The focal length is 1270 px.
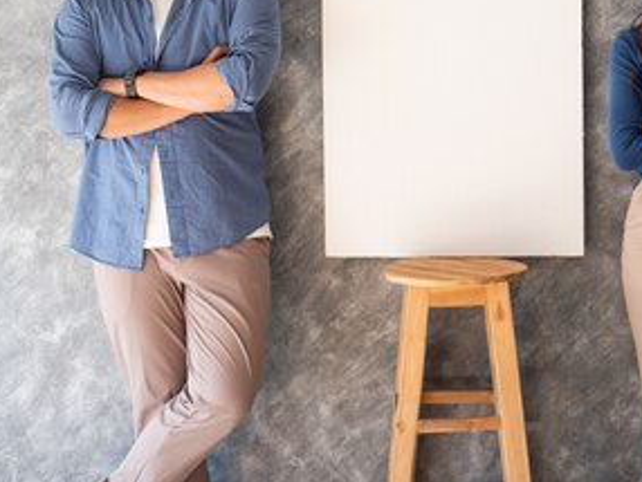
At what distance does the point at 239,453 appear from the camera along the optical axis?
3.81m

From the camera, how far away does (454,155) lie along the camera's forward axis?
361cm

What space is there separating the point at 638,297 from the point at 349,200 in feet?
2.84

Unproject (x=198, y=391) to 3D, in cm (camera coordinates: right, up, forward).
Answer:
(-33, -41, 350)

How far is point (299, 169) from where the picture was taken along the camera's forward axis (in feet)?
12.1

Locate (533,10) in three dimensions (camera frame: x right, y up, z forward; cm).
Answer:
(60, 66, 354)

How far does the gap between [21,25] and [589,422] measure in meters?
2.02

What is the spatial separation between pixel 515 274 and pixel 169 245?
937mm

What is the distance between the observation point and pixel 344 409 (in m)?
3.77

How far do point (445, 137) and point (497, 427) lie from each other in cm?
84

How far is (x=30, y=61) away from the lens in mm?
3755

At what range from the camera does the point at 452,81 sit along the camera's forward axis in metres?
3.59

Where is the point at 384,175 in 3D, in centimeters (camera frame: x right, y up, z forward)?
(18, 19, 364)

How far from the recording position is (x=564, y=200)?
3.58m

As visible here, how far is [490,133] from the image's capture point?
359cm

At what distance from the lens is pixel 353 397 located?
376cm

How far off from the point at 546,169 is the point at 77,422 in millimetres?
1576

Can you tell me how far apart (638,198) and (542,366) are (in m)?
0.59
